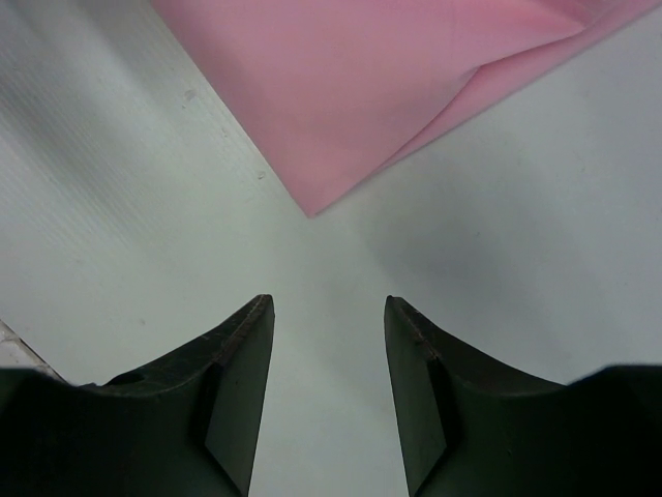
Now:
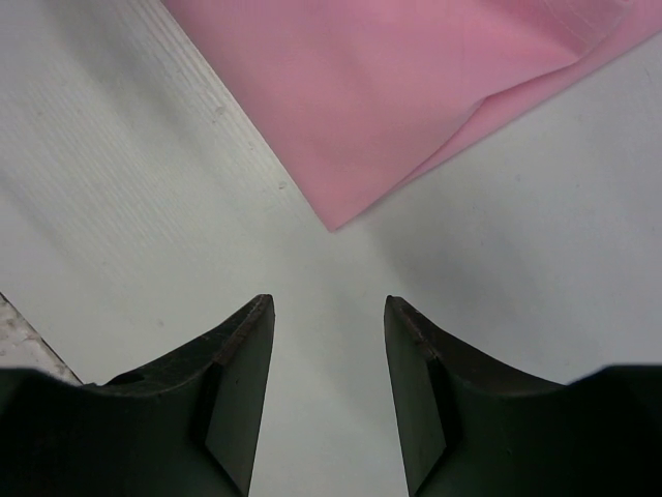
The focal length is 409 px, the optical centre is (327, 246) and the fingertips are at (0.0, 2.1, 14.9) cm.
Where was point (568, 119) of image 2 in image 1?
[571, 94]
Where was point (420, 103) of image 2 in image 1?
[407, 75]
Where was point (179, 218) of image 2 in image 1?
[153, 213]
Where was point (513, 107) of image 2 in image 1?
[511, 79]
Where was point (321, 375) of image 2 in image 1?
[314, 368]
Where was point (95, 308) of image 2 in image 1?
[73, 307]
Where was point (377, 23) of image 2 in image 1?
out of view
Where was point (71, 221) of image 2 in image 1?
[39, 218]
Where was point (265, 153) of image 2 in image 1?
[240, 140]
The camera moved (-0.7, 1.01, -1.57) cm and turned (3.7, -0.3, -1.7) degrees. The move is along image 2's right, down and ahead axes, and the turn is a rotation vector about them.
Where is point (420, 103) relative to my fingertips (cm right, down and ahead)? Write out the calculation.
Match in image 1: (407, 75)
Lens distortion: small
Without the rotation = (407, 75) rotated by (-3.7, 0.3, 1.7) degrees = (412, 107)
Disparity in x = 412 - 420 = -8 px, too small to triangulate
Depth ≈ 20.5 cm
Right of the camera = (x - centre x) · depth / focal length = (420 - 327) · 20.5 / 409 = 4.7 cm
Down from the camera = (y - centre y) · depth / focal length = (103 - 246) · 20.5 / 409 = -7.2 cm
From the fingertips = (right, down, depth) - fingertips = (4.7, -7.2, 20.5) - (0.0, 2.1, 14.9) = (4.7, -9.3, 5.6) cm
Between the fingers? no
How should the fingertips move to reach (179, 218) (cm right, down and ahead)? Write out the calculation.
Match in image 1: (153, 213)
Lens distortion: small
Without the rotation = (153, 213) rotated by (-3.7, 0.3, 1.7) degrees = (157, 234)
Disparity in x = 157 - 179 = -22 px
Pixels from centre = 157 - 327 = -170 px
Depth = (focal length · move right - pixels from centre · move ahead) / disparity = (409 · (-0.7) - (-170) · (-1.57)) / (-22) = (-286.3 - 266.9) / (-22) = -553.2 / (-22) = 25.1 cm
Right of the camera = (x - centre x) · depth / focal length = (179 - 327) · 25.1 / 409 = -9.1 cm
Down from the camera = (y - centre y) · depth / focal length = (218 - 246) · 25.1 / 409 = -1.7 cm
From the fingertips = (right, down, depth) - fingertips = (-9.1, -1.7, 25.1) - (0.0, 2.1, 14.9) = (-9.1, -3.8, 10.2) cm
Between the fingers? no
